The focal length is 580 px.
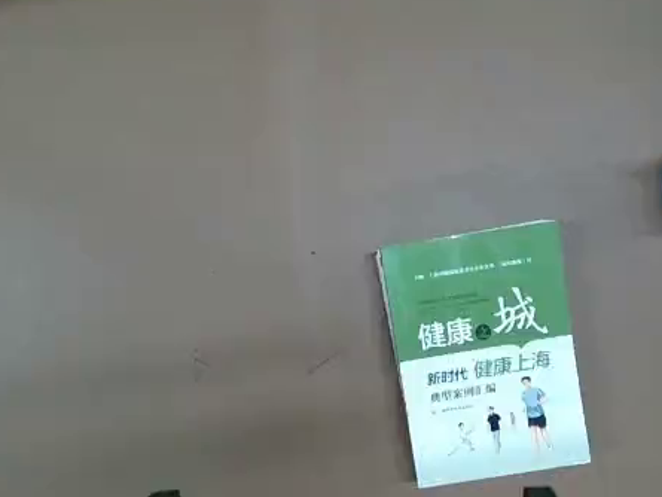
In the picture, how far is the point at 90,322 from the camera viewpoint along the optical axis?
61.2 centimetres

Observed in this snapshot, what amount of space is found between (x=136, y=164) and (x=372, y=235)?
25.3cm

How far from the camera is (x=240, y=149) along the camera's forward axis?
61.3 centimetres

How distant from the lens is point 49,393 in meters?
0.61

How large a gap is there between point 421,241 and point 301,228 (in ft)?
0.42

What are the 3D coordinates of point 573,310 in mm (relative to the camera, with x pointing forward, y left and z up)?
(579, -254, -64)

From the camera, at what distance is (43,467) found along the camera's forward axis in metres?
0.61

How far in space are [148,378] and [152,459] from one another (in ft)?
0.27

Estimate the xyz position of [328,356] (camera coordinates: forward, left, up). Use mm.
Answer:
(594, 3, -112)

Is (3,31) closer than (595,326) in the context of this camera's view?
No

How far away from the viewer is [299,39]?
61.5 centimetres

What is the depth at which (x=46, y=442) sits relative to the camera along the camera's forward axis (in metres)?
0.61

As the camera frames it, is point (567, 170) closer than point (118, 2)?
Yes

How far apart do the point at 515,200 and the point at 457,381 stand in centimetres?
19.9

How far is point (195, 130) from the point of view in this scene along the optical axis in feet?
2.02

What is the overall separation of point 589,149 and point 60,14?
56.2 centimetres

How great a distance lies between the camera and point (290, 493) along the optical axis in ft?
1.93

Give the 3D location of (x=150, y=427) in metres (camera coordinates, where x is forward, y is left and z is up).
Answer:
(0.603, 0.185, -0.186)

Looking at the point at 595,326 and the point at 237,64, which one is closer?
the point at 595,326

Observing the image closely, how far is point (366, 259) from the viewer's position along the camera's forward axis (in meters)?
0.60

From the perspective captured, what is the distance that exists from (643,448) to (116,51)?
68.8 cm
